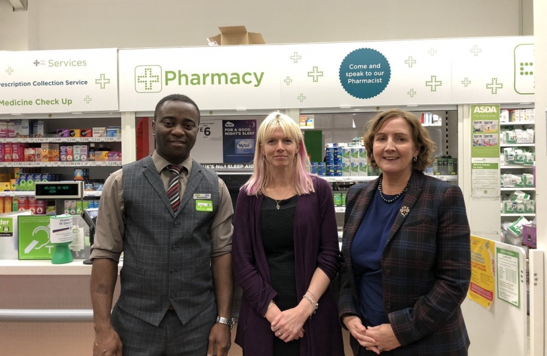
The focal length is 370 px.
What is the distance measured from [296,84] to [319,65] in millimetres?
287

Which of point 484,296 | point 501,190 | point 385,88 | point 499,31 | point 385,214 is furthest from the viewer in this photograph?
point 499,31

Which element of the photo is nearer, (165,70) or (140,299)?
(140,299)

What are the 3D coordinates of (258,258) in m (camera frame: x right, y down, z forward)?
(-0.06, 0.32, 1.48)

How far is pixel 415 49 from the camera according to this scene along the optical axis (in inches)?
145

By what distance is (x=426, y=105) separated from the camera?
3711 millimetres

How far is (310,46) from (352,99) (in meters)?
0.68

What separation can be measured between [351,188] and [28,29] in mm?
6604

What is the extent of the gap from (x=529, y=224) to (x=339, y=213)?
1.79 meters

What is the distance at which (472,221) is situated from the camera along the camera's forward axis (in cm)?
374

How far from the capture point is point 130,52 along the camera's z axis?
3.86 meters

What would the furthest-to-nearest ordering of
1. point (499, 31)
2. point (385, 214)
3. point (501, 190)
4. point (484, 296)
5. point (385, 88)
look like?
point (499, 31) → point (501, 190) → point (385, 88) → point (484, 296) → point (385, 214)

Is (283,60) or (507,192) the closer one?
(283,60)

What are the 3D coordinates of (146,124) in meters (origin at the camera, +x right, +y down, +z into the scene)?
(-1.48, -0.62, 4.35)

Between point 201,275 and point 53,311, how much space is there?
1.27m

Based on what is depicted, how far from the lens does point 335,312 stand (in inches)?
59.3

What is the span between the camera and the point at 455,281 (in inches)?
49.9

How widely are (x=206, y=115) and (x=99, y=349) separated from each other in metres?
2.81

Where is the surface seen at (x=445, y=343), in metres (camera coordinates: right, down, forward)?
(0.60, 0.57, 1.30)

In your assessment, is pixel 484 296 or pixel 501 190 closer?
pixel 484 296

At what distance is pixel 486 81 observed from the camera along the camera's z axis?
12.0ft

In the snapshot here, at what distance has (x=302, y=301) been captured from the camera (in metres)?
1.43

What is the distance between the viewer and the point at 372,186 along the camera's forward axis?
151 centimetres
